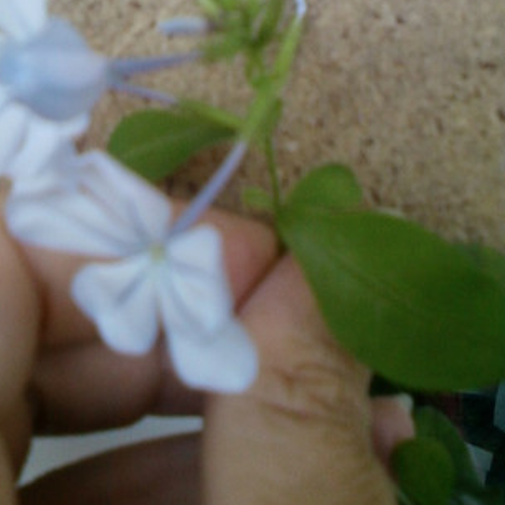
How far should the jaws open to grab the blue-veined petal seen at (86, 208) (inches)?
0.4
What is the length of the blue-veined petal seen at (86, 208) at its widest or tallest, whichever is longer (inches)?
0.6
